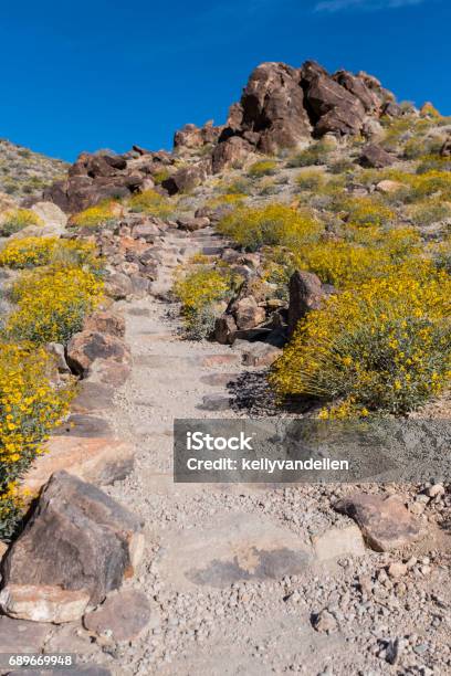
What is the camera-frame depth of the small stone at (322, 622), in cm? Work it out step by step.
Edges: (310, 621), (337, 621)
Real span across the view ≈ 17.1 cm
Span in pixels = 337 − 310 = 27 px
Focal length ≈ 480 px
Depth = focal length × real span / span in pixels = 480 × 17.1 / 27 = 304.0 cm
